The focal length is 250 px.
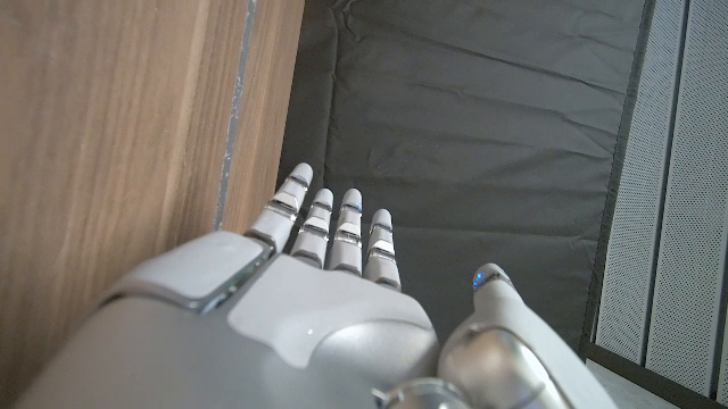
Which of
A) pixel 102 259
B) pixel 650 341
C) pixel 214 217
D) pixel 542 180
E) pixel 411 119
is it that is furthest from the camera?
pixel 650 341

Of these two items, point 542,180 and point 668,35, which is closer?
point 542,180

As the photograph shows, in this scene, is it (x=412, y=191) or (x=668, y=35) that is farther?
(x=668, y=35)

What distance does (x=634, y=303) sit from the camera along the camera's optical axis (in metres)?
1.113

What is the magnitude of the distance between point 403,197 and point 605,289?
1296 mm

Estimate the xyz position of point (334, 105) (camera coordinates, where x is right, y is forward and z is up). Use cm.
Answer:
(-7.0, 52.7, 20.9)

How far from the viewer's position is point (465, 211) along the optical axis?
0.603 m

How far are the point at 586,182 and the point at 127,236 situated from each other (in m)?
0.877

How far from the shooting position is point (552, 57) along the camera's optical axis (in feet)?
2.005

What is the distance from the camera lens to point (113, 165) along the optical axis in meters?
0.116

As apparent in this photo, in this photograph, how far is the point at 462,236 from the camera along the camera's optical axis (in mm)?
607

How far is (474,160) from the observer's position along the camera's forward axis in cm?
59.5

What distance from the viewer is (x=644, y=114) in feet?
3.712

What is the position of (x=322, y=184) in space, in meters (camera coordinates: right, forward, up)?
(-0.097, 0.533, 0.056)

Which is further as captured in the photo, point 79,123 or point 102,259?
point 102,259

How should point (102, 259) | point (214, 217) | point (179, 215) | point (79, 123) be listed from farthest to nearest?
point (214, 217)
point (179, 215)
point (102, 259)
point (79, 123)

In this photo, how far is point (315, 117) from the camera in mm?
521

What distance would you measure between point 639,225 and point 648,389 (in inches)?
24.51

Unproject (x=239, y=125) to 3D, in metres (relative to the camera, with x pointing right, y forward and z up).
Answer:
(-0.134, 0.262, 0.084)

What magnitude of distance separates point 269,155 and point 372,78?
0.906ft

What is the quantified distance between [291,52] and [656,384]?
1.676 m

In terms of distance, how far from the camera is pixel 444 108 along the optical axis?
0.571 m
